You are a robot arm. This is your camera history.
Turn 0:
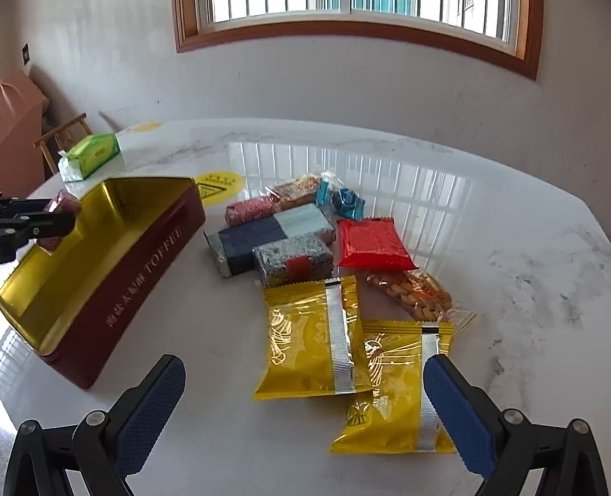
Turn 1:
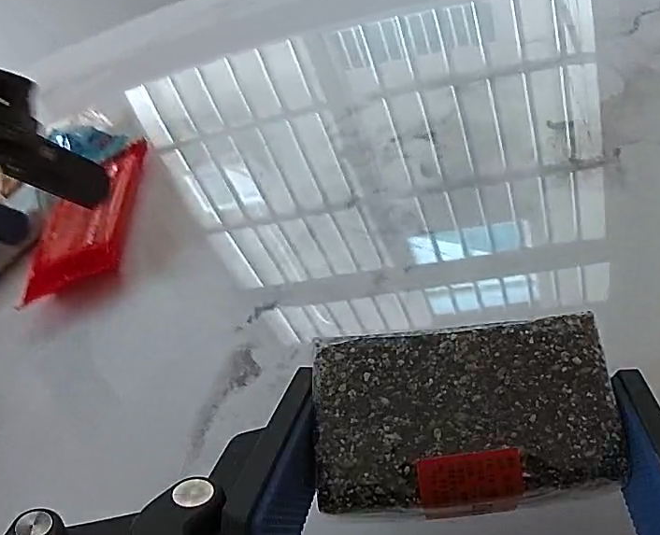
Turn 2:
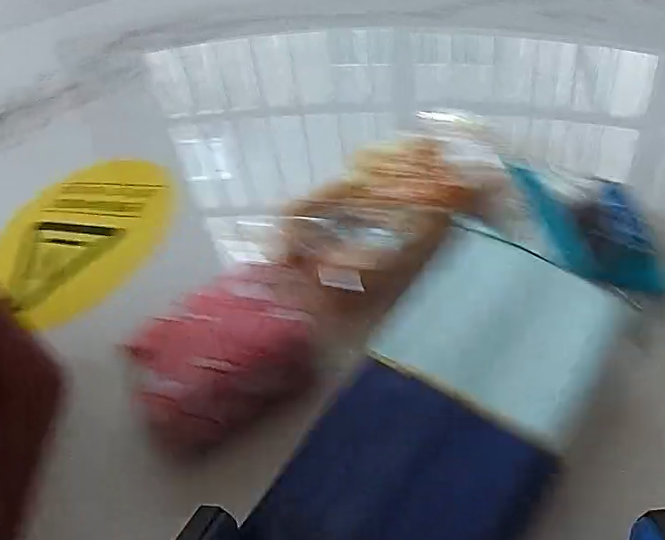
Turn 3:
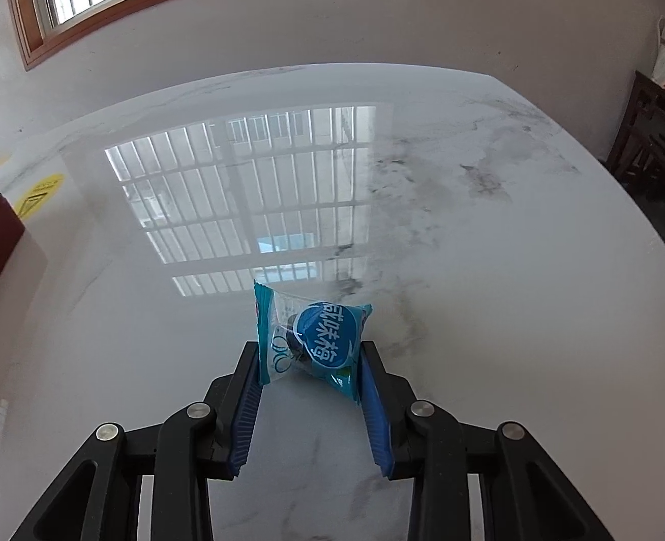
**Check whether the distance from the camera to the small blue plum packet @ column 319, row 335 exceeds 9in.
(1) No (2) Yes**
(1) No

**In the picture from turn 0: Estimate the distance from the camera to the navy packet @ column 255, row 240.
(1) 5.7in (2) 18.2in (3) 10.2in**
(3) 10.2in

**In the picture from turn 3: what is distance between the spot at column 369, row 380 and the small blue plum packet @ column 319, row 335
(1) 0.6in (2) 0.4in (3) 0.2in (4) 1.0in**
(4) 1.0in

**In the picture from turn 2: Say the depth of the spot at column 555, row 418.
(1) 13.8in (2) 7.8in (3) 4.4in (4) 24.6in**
(3) 4.4in

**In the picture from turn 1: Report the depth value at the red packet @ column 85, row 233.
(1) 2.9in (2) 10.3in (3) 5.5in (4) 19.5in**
(2) 10.3in

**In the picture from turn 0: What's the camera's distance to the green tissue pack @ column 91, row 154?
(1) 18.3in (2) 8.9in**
(1) 18.3in

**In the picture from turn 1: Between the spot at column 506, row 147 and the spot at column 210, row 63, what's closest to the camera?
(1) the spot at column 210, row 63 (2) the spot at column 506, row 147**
(2) the spot at column 506, row 147

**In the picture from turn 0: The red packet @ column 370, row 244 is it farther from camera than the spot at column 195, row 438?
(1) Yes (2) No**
(1) Yes

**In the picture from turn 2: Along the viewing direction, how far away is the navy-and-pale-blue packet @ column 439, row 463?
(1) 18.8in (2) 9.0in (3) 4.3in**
(3) 4.3in

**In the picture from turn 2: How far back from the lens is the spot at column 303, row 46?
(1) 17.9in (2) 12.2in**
(2) 12.2in

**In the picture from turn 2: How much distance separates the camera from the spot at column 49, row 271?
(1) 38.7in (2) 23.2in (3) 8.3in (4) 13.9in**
(3) 8.3in

